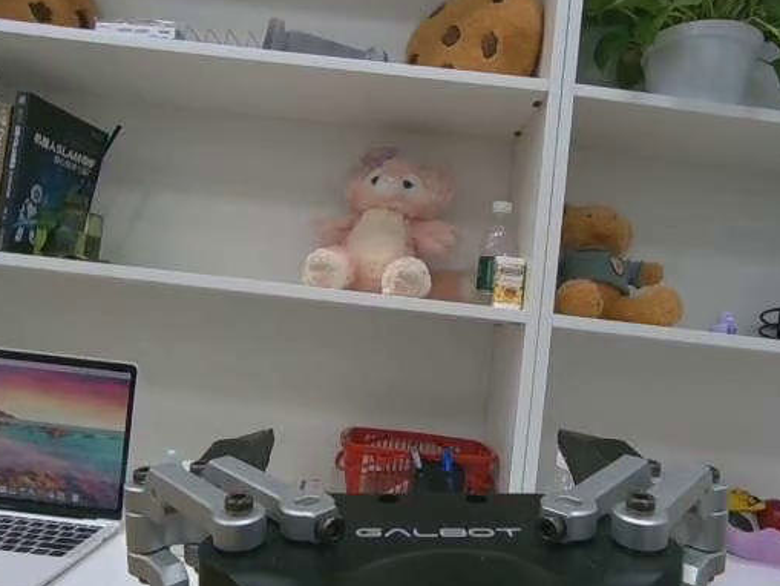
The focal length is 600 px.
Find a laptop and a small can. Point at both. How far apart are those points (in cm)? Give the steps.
Laptop: pixel (16, 436), depth ≈ 76.3 cm
Small can: pixel (509, 269), depth ≈ 90.6 cm
Difference in the image plane ≈ 69.7 cm
Depth difference = 90.6 - 76.3 = 14.3 cm
Straight-line distance = √(difference in the image plane² + depth difference²) = √(69.7² + 14.3²) = 71.2 cm
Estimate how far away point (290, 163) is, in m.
1.119
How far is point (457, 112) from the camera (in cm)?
100.4
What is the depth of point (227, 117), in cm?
112.0
